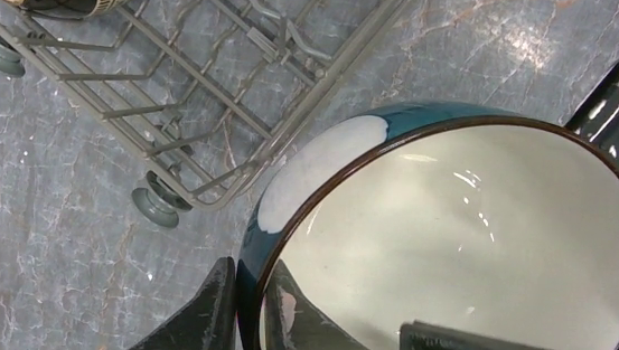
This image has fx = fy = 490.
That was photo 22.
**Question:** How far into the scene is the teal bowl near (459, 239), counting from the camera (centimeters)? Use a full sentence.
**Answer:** Seen from the camera, the teal bowl near (459, 239) lies at a depth of 17.1 centimeters.

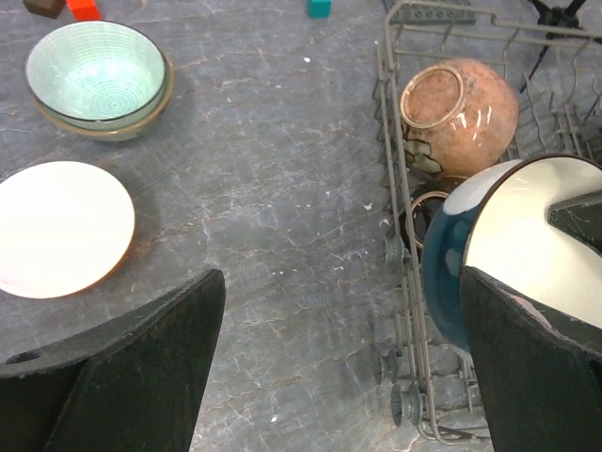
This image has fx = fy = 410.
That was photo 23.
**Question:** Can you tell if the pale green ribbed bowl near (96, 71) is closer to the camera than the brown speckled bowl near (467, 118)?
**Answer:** No

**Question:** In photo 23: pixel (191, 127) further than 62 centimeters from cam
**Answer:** No

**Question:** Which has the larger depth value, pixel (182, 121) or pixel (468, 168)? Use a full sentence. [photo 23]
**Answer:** In terms of distance to the camera, between pixel (182, 121) and pixel (468, 168) the larger belongs to pixel (182, 121).

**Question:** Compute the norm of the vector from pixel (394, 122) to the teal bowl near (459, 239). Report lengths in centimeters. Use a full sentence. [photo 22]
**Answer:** The 3D distance between pixel (394, 122) and the teal bowl near (459, 239) comes to 7.0 centimeters.

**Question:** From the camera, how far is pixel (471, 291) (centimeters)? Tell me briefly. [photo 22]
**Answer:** The scene depth at pixel (471, 291) is 17.4 centimeters.

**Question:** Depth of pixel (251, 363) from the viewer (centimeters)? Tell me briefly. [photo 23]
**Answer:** Pixel (251, 363) sits 37.6 centimeters from the camera.

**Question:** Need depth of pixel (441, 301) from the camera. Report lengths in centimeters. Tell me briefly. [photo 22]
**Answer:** Along the camera's viewing axis, pixel (441, 301) is 17.6 centimeters out.

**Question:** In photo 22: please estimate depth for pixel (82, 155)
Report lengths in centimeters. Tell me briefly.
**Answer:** The camera is separated from pixel (82, 155) by 33.7 centimeters.

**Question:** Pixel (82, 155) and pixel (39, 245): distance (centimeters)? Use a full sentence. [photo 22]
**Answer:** A string stretched from pixel (82, 155) to pixel (39, 245) would measure 8.6 centimeters.

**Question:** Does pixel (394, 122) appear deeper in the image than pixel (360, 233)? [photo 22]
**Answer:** No

